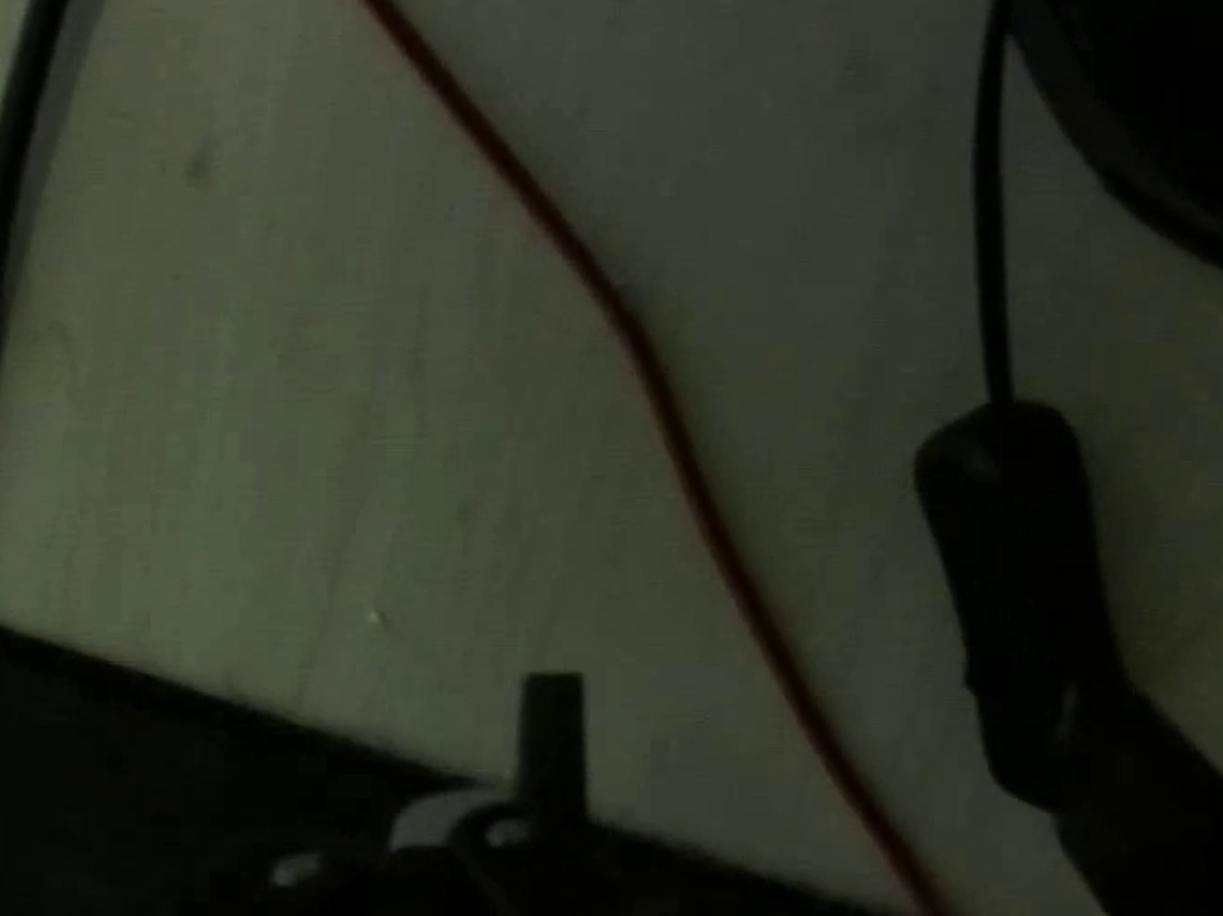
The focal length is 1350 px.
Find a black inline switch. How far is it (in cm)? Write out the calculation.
Location: (1003, 480)
Endpoints: (961, 623), (1102, 588)
Size in the image = √((1102 - 961)² + (623 - 588)²) = 145 px
Actual size ≈ 1.9 cm
Distance from the camera = focal length × actual size / size in the image = 1350 × 1.9 / 145 = 17.7 cm
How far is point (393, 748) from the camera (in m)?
0.21
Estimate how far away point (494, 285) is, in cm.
18.6
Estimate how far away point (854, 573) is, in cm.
19.8
